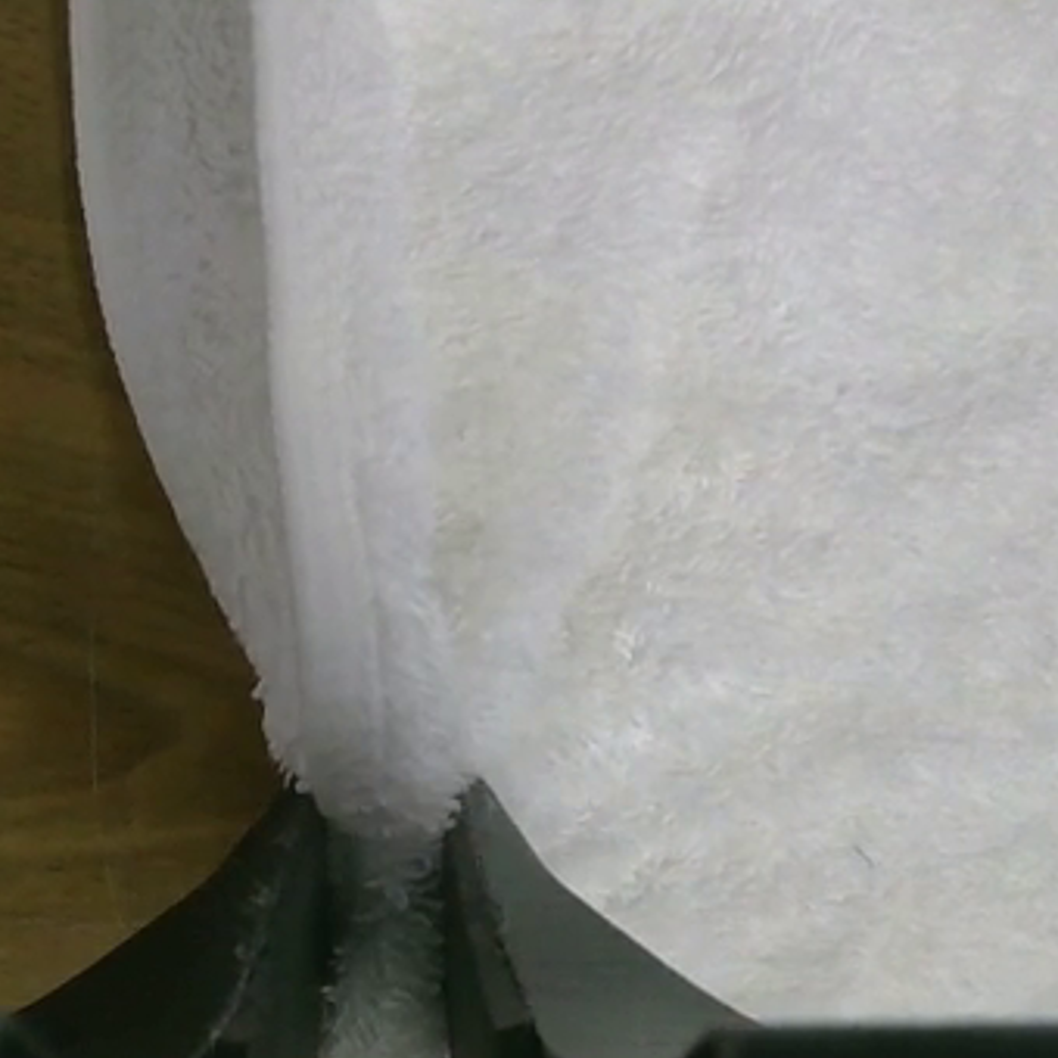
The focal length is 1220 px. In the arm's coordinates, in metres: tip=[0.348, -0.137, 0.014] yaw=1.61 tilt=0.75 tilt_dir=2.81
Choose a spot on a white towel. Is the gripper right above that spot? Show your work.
White towel: pixel (754, 378)
Spot straight below the gripper: (373, 793)
Offset right in the picture ≈ 0.052 m
Offset up in the picture ≈ 0.050 m
Picture right, in the arm's axes = (cos(yaw), sin(yaw)) = (cos(1.61), sin(1.61)) = (-0.039, 0.999)
Picture up, in the arm's axes = (-sin(yaw), cos(yaw)) = (-0.999, -0.039)
Move = offset right · picture right + offset up · picture up = 0.052 · (-0.039, 0.999) + 0.050 · (-0.999, -0.039) = (-0.052, 0.050) m
Goal = tip + move = (0.348, -0.137) + (-0.052, 0.050) = (0.296, -0.087) m
Distance to move = √((-0.052)² + 0.050²) = 0.072 m
Lined up (within 0.02 m)? 0.072 ≥ 0.02, so no
